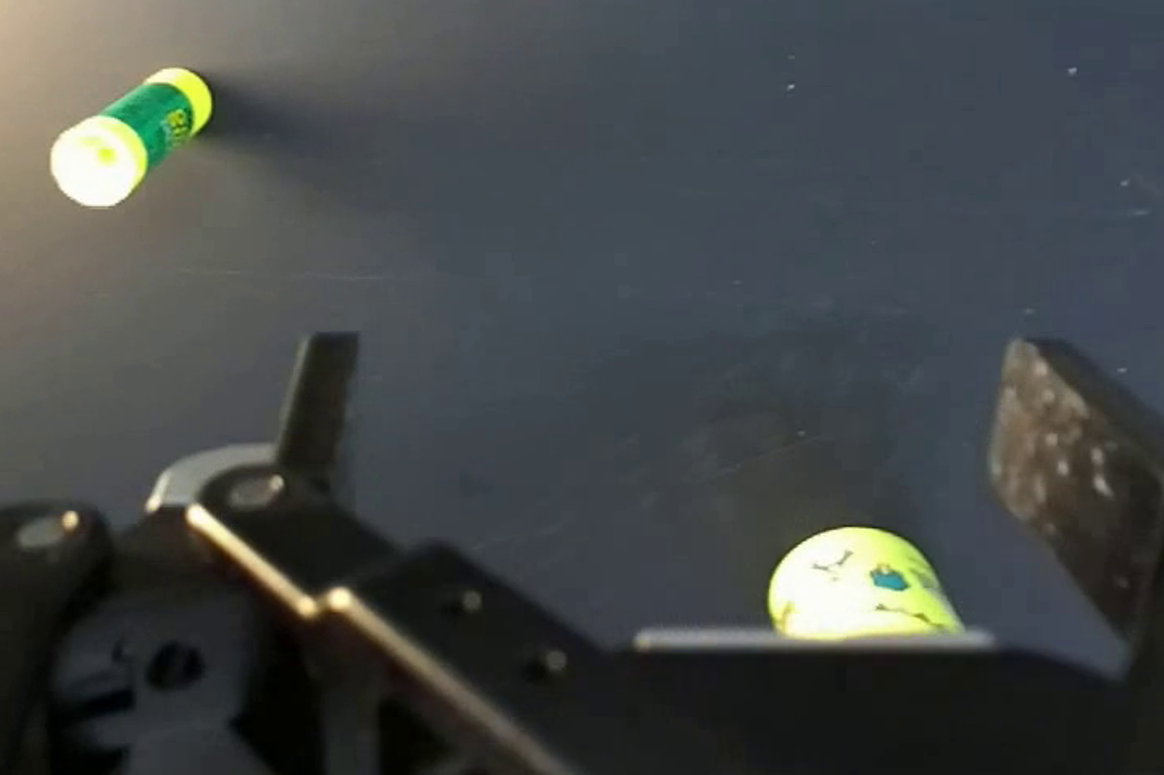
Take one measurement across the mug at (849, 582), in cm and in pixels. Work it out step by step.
True size ≈ 8.1 cm
Endpoints: (768, 587), (937, 578)
Size in the image = sqrt((937 - 768)^2 + (587 - 578)^2) = 169 px
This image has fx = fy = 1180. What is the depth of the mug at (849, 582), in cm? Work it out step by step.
Distance = focal length * true size / size in the image = 1180 * 8.1 / 169 = 56.6 cm
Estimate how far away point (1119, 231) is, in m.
0.547
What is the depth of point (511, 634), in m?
0.089
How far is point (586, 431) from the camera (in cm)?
59.7
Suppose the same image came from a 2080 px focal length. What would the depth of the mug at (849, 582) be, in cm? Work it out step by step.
Distance = focal length * true size / size in the image = 2080 * 8.1 / 169 = 99.7 cm
